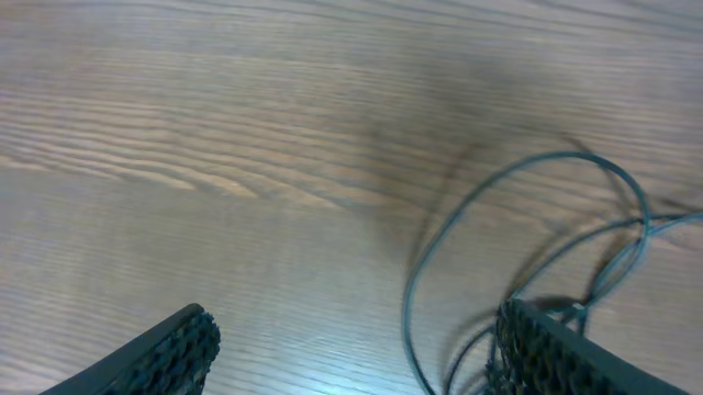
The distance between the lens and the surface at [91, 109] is 35.9 centimetres.
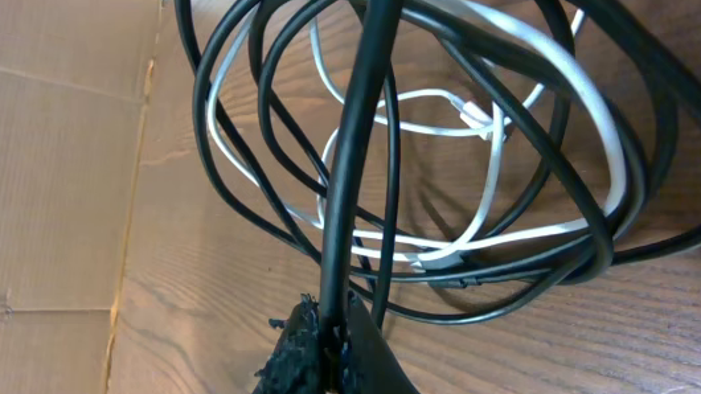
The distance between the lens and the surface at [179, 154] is 57.0 centimetres.
